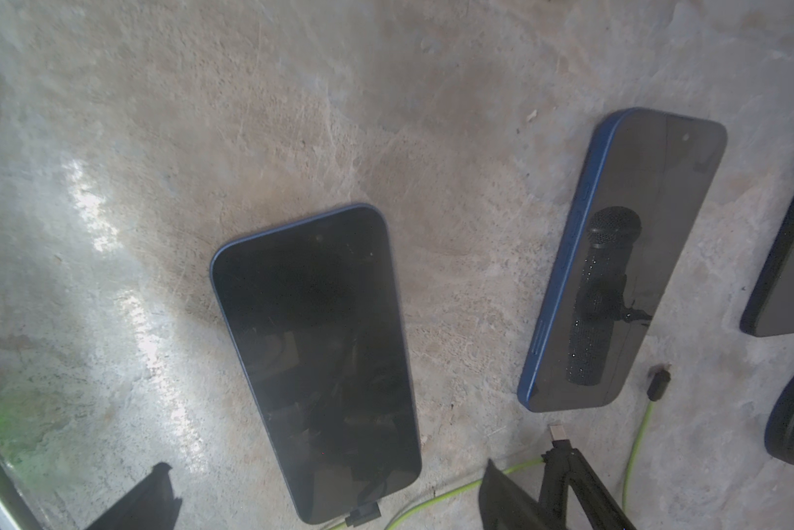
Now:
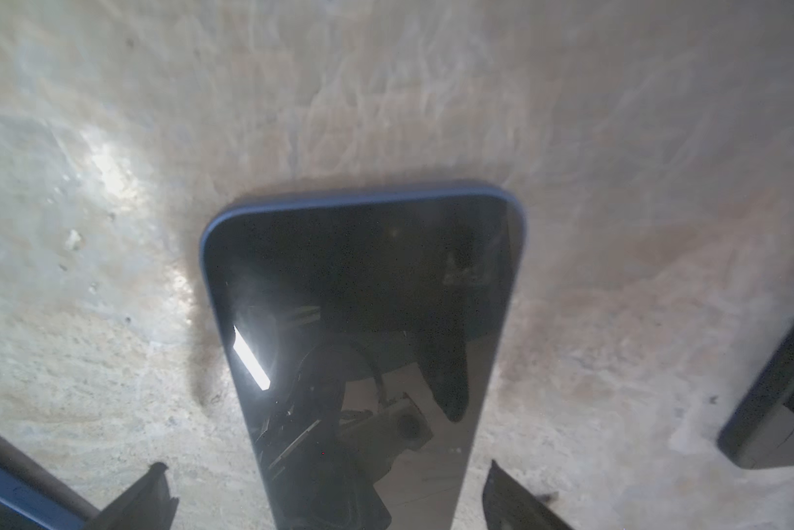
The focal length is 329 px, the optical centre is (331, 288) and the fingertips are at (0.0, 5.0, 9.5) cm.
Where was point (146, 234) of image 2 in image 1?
[565, 121]
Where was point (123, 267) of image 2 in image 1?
[544, 139]
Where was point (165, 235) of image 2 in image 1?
[572, 124]
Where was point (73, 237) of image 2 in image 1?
[533, 114]
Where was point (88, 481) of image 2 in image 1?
[421, 320]
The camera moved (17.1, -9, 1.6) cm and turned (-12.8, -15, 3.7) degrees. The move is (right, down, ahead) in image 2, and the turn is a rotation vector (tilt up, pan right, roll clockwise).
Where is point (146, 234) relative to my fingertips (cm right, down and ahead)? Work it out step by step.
Same point in image 1: (565, 121)
Lens distortion: small
With the camera's turn undone = (565, 121) rotated by (12.8, 15, -3.7) degrees = (783, -91)
Disparity in x = 783 - 146 = 637 px
Pixels from centre = 783 - 331 = 452 px
Depth = (focal length · move right - pixels from centre · move ahead) / disparity = (329 · 17.1 - 452 · 1.6) / 637 = (5625.9 - 723.2) / 637 = 4902.7 / 637 = 7.7 cm
Right of the camera = (x - centre x) · depth / focal length = (146 - 331) · 7.7 / 329 = -4.3 cm
Down from the camera = (y - centre y) · depth / focal length = (234 - 288) · 7.7 / 329 = -1.3 cm
From the fingertips = (right, down, depth) - fingertips = (-4.3, -1.3, 7.7) - (0.0, 5.0, 9.5) = (-4.3, -6.3, -1.8) cm
If I closed now, would that point be between the fingertips? no
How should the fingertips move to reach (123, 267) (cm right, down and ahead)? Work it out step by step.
Same point in image 1: (544, 139)
Lens distortion: small
With the camera's turn undone = (544, 139) rotated by (12.8, 15, -3.7) degrees = (736, -48)
Disparity in x = 736 - 123 = 613 px
Pixels from centre = 736 - 331 = 405 px
Depth = (focal length · move right - pixels from centre · move ahead) / disparity = (329 · 17.1 - 405 · 1.6) / 613 = (5625.9 - 648) / 613 = 4977.9 / 613 = 8.1 cm
Right of the camera = (x - centre x) · depth / focal length = (123 - 331) · 8.1 / 329 = -5.1 cm
Down from the camera = (y - centre y) · depth / focal length = (267 - 288) · 8.1 / 329 = -0.5 cm
From the fingertips = (right, down, depth) - fingertips = (-5.1, -0.5, 8.1) - (0.0, 5.0, 9.5) = (-5.1, -5.5, -1.4) cm
If I closed now, would that point be between the fingertips? no
